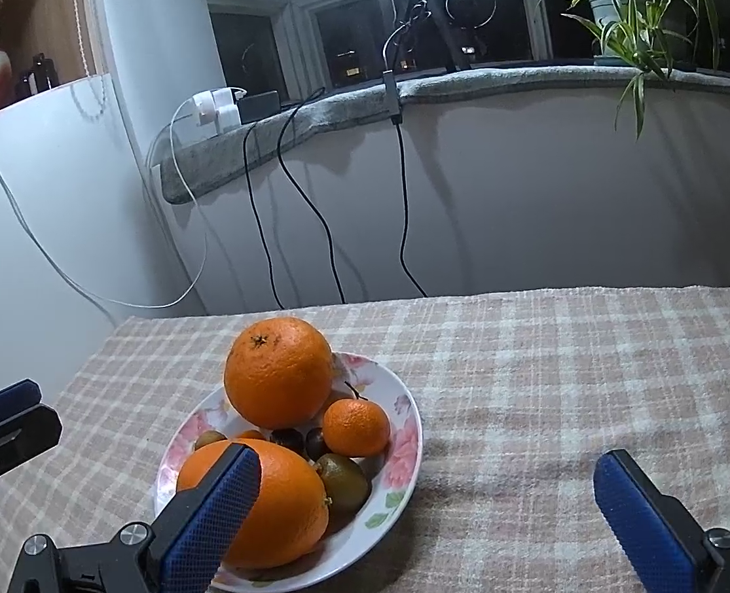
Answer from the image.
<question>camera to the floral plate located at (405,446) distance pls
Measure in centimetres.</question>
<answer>20.5 centimetres</answer>
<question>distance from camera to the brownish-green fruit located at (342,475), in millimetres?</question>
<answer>195 millimetres</answer>
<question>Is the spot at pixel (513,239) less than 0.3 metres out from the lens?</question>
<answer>no</answer>
